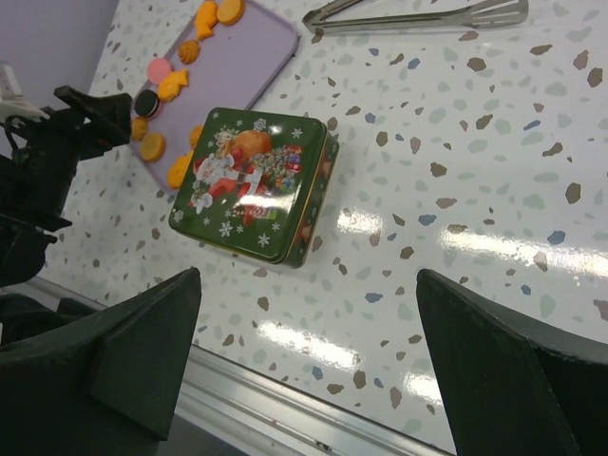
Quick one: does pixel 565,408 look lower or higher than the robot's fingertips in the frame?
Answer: lower
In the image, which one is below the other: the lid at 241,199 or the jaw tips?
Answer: the jaw tips
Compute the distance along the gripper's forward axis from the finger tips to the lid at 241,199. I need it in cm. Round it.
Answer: 22
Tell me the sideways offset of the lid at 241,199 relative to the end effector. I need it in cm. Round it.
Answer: 8 to the left
